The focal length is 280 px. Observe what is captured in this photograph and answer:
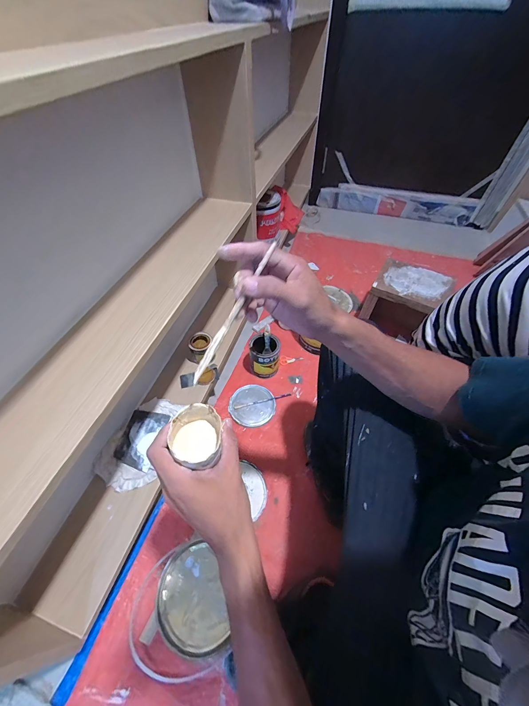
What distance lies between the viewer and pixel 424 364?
360 mm

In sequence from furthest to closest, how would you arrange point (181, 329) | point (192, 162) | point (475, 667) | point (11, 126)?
point (181, 329) > point (192, 162) > point (11, 126) > point (475, 667)

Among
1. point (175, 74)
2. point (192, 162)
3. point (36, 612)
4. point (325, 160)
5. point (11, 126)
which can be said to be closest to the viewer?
point (11, 126)

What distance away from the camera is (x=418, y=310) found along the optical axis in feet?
3.106

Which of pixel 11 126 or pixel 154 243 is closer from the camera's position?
pixel 11 126

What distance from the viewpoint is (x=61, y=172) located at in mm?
542

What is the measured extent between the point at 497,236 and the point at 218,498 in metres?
2.015

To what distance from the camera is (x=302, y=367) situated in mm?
1016

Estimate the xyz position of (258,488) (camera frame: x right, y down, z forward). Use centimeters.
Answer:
(-1.6, 37.0, 76.1)

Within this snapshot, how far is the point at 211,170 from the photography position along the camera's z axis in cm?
77.2

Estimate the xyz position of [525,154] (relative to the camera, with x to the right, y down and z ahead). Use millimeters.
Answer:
(1533, -1163, 1630)

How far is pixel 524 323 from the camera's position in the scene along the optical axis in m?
0.531

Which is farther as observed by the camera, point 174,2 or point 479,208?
point 479,208

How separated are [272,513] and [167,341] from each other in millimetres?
582

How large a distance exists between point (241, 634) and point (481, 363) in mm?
404

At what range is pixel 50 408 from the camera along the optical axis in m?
0.477

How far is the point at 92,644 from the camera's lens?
0.567 meters

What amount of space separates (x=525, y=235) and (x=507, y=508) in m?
1.369

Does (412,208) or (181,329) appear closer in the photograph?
(181,329)

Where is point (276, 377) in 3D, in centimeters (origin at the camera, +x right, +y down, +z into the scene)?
(4.2, 8.6, 98.8)

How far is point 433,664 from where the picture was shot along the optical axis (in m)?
0.255

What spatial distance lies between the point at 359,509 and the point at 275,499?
43.0 cm

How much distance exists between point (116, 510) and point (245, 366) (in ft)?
1.846
